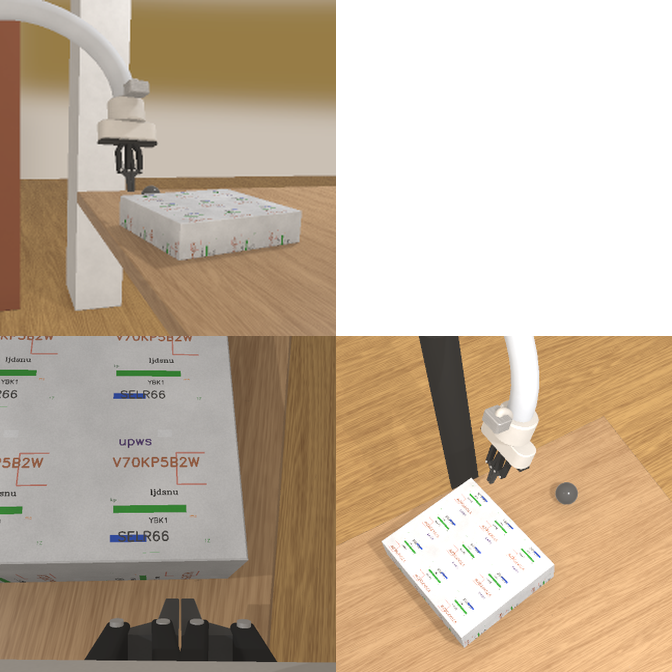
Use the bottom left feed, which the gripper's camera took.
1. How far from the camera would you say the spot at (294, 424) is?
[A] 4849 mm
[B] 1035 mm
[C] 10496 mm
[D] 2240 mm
[B] 1035 mm
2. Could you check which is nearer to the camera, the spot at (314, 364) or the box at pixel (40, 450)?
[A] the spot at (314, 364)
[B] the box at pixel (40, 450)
[B] the box at pixel (40, 450)
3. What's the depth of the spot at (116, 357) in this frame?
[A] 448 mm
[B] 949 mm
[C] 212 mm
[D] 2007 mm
[C] 212 mm
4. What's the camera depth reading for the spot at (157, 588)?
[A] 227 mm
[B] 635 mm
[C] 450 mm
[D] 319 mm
[A] 227 mm
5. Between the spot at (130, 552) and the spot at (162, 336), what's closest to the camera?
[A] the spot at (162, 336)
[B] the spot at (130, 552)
[B] the spot at (130, 552)
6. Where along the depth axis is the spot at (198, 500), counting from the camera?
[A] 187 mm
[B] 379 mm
[A] 187 mm
